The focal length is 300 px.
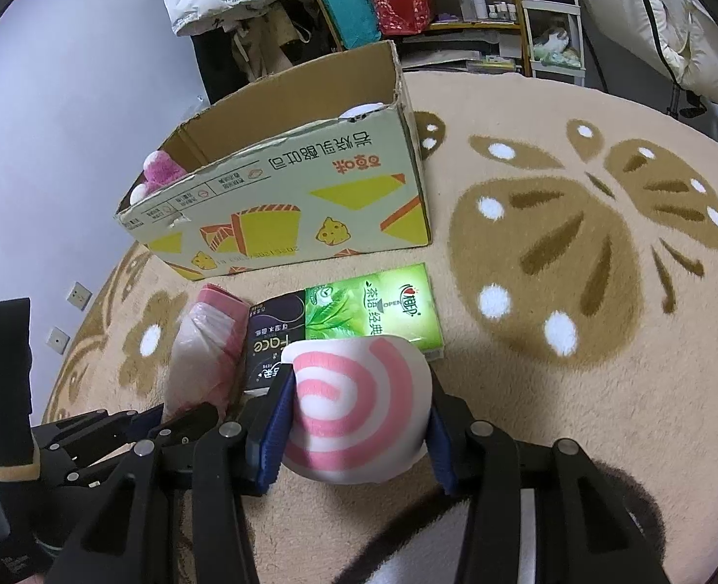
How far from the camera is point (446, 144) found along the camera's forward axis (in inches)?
10.31

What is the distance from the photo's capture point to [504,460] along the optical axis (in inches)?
2.39

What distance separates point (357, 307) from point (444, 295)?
5.9 centimetres

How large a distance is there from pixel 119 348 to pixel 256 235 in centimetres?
22.9

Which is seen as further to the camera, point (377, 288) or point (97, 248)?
point (97, 248)

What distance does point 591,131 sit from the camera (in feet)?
0.728

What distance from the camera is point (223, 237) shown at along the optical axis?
0.691 ft

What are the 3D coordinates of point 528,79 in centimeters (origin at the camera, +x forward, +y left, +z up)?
(32.4, -26.3, 32.8)

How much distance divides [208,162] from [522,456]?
0.383 metres

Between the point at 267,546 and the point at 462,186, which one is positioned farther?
the point at 462,186

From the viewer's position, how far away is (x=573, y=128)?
23.2cm

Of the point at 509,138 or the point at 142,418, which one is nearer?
the point at 142,418

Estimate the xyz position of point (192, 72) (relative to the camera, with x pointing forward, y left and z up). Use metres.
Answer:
(0.891, 0.713, 0.949)

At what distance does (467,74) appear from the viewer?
37.3cm

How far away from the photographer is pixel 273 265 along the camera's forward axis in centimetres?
24.3

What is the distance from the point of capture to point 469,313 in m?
0.174

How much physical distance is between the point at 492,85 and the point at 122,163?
123.3 centimetres

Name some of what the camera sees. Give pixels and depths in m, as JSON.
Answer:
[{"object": "pink-spiral cushion", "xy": [357, 410], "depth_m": 0.088}, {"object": "cardboard box", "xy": [284, 204], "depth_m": 0.179}]
